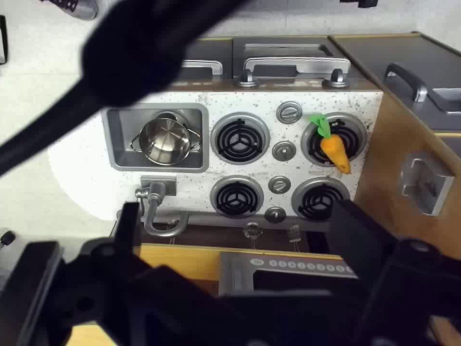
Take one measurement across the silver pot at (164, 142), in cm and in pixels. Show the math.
Real size ≈ 12.0 cm
Edges: (147, 123), (183, 159)
Size in pixels = √((183 − 147)² + (159 − 123)²) = 51 px
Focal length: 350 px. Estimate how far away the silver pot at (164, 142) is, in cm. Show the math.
Distance from the camera = focal length × real size ÷ size in pixels = 350 × 12.0 ÷ 51 = 82.4 cm
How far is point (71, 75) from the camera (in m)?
1.21
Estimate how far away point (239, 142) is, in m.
0.81
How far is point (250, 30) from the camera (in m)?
1.21
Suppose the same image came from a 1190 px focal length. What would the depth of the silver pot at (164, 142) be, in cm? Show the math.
Distance from the camera = focal length × real size ÷ size in pixels = 1190 × 12.0 ÷ 51 = 280.0 cm
